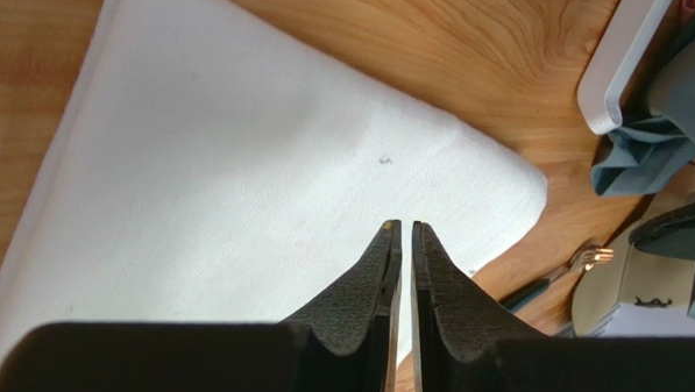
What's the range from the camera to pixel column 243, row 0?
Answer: approx. 146 mm
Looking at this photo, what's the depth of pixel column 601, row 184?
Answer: approx. 404 mm
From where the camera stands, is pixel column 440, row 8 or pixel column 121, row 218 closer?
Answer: pixel column 121, row 218
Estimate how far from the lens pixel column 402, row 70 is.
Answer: approx. 200 mm
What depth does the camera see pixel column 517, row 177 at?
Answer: approx. 277 mm
